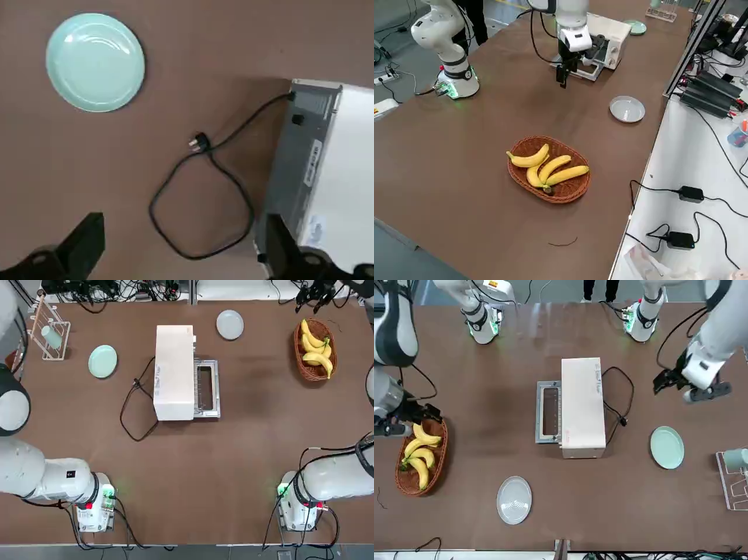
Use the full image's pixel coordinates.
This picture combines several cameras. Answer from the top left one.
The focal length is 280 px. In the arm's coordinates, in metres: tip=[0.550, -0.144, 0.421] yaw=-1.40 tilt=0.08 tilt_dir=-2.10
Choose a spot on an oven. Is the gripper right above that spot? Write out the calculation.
Oven: pixel (360, 167)
Going straight down, the gripper lands at: (188, 116)
Error right in the picture ≈ 0.243 m
Error up in the picture ≈ -0.046 m
Picture right, in the arm's axes = (cos(yaw), sin(yaw)) = (cos(-1.40), sin(-1.40)) = (0.170, -0.985)
Picture up, in the arm's axes = (-sin(yaw), cos(yaw)) = (0.985, 0.170)
Move = error right × picture right + error up × picture up = 0.243 × (0.170, -0.985) + (-0.046) × (0.985, 0.170) = (-0.004, -0.247) m
Goal = tip + move = (0.550, -0.144) + (-0.004, -0.247) = (0.546, -0.391) m
Length of the move = √((-0.004)² + (-0.247)²) = 0.247 m
Lined up (within 0.02 m)? 0.247 ≥ 0.02, so no
